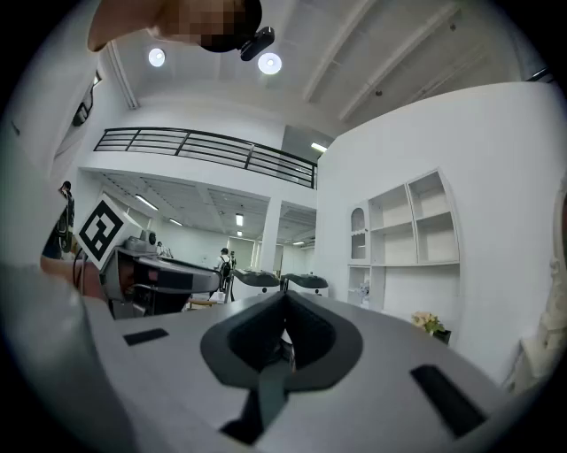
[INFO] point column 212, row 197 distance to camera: 328.2 cm
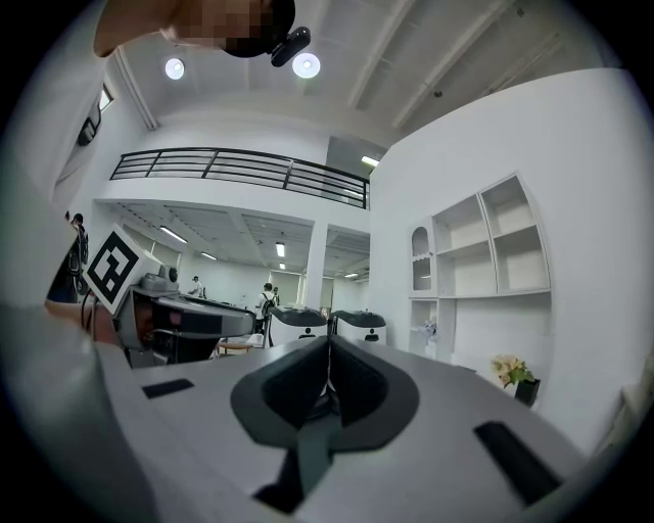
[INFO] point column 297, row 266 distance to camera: 585.4 cm
